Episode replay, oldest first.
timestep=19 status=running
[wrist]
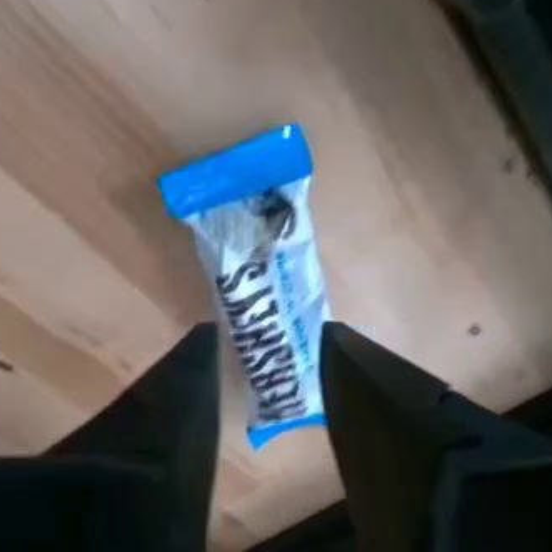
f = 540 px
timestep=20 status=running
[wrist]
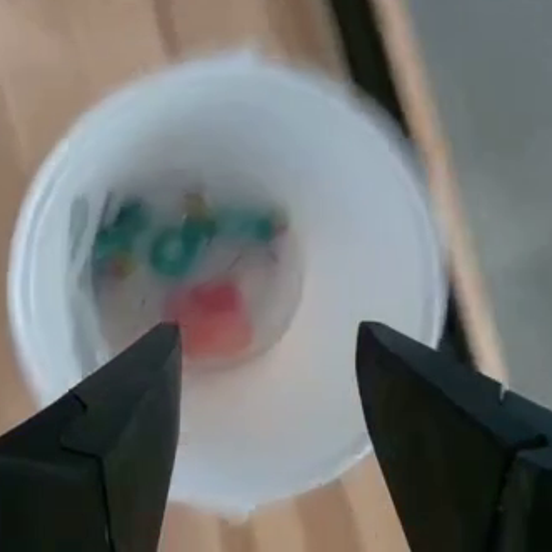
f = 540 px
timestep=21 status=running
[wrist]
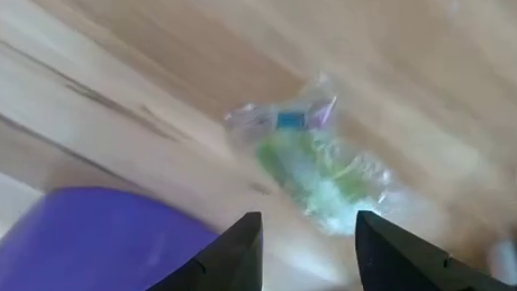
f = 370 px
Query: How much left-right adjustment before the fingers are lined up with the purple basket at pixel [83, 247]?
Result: The TCP must translate sideways to align with the purple basket at pixel [83, 247], by 8.6 centimeters to the left.
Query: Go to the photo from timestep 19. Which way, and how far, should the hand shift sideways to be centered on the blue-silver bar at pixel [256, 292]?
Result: The horizontal offset in the image from the tool tip to the blue-silver bar at pixel [256, 292] is 0.3 centimeters to the left.
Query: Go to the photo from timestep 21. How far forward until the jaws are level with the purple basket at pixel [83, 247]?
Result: Moving straight along its axis, the tool tip reaches the level of the purple basket at pixel [83, 247] after 2.4 centimeters.
